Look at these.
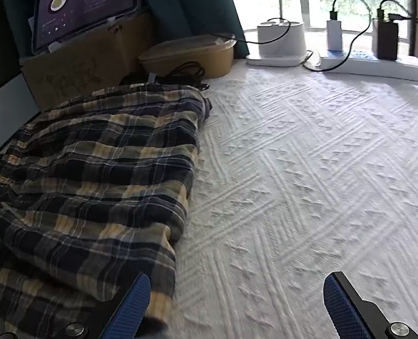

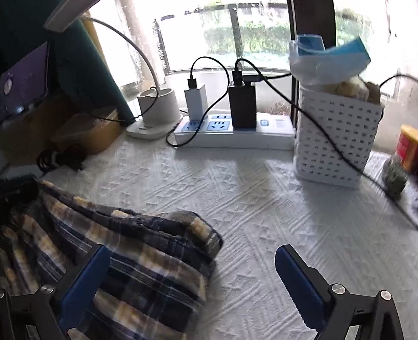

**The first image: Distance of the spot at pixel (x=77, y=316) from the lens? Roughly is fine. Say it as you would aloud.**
Thirteen centimetres

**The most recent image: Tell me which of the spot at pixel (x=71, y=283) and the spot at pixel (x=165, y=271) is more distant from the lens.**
The spot at pixel (x=165, y=271)

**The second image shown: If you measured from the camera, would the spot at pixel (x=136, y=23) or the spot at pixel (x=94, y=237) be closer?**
The spot at pixel (x=94, y=237)

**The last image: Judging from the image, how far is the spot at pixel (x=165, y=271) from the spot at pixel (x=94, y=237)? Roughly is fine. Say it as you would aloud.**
Seven centimetres

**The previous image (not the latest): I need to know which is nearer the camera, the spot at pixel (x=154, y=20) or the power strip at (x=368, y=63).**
The power strip at (x=368, y=63)

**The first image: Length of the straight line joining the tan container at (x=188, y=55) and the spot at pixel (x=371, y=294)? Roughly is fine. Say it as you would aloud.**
Forty centimetres

